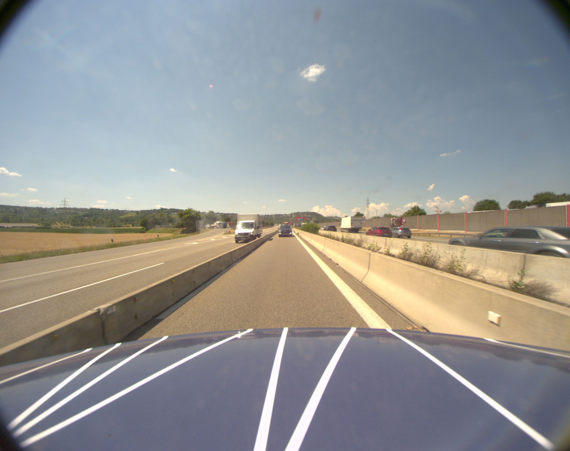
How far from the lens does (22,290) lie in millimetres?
6096

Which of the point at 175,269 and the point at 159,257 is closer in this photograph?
the point at 175,269

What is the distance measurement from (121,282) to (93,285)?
0.72 metres

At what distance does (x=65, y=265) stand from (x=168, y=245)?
387 inches

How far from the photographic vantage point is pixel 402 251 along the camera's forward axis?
873cm

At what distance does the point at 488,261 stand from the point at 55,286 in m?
12.6

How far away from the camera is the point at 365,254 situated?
10.8 meters

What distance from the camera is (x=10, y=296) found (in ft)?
18.2

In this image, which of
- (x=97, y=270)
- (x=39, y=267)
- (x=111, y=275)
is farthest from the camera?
(x=39, y=267)

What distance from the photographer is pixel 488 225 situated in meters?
29.6

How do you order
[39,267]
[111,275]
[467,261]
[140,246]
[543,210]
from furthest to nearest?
[543,210], [140,246], [39,267], [111,275], [467,261]

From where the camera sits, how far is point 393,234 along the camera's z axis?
70.7 ft

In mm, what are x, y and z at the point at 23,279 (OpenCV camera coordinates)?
(-9947, 1958, 7584)

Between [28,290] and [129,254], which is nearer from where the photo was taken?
[28,290]

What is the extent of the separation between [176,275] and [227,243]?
13.5 m

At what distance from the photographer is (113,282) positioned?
6.67m

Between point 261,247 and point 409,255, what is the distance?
33.8 ft

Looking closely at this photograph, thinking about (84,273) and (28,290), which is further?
(84,273)

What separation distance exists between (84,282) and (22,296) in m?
1.39

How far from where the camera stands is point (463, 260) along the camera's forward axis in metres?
5.69

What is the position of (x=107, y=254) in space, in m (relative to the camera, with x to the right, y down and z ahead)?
(-13.35, 1.96, 14.96)

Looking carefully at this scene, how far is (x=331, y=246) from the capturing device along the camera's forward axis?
9243 millimetres

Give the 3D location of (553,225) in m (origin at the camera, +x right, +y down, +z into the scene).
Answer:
(29.96, -0.29, 22.45)
